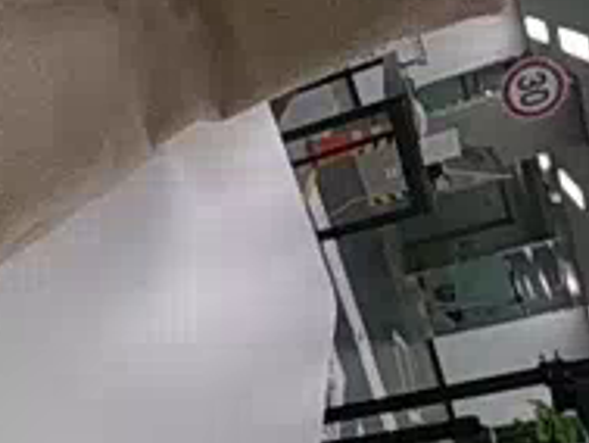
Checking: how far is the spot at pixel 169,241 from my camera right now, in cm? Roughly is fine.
Approx. 44 cm
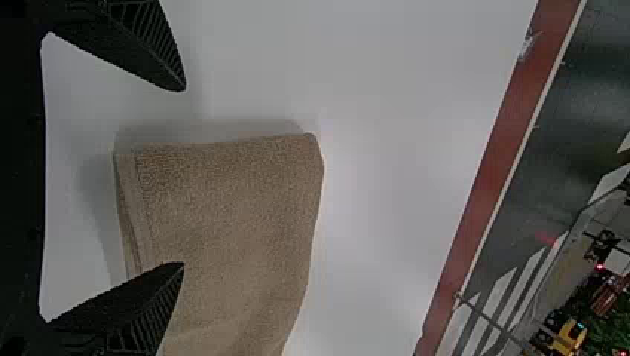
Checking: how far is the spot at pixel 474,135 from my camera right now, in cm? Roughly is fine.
Approx. 49 cm
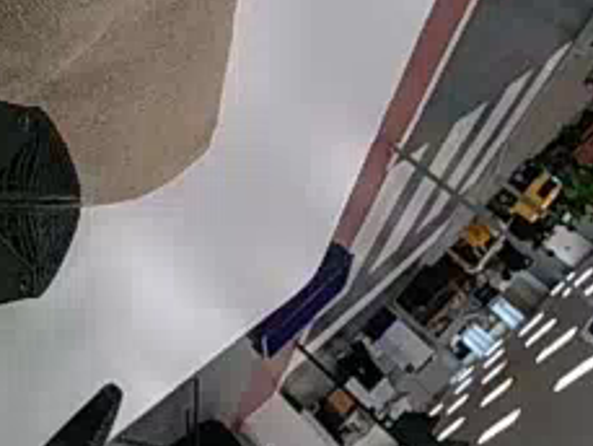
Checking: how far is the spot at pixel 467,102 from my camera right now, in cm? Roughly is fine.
Approx. 442 cm
